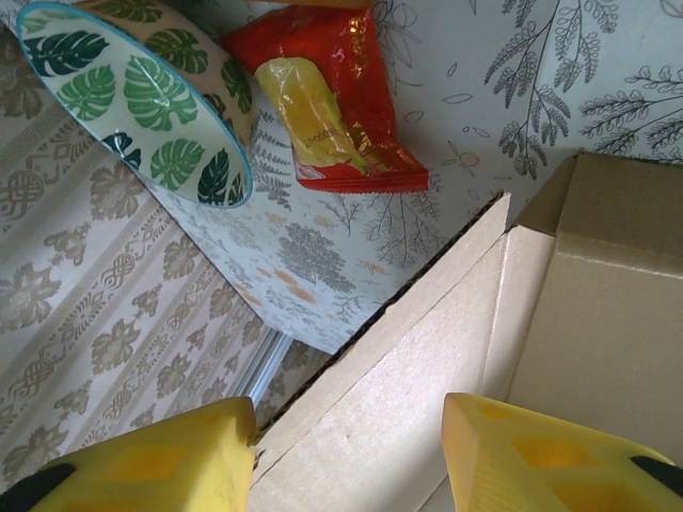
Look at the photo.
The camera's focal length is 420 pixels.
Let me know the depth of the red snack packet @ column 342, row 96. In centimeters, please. Estimated at 17.4 centimetres.
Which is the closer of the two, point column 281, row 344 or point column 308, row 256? Point column 308, row 256 sits closer.
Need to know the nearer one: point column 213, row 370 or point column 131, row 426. Going with point column 131, row 426.
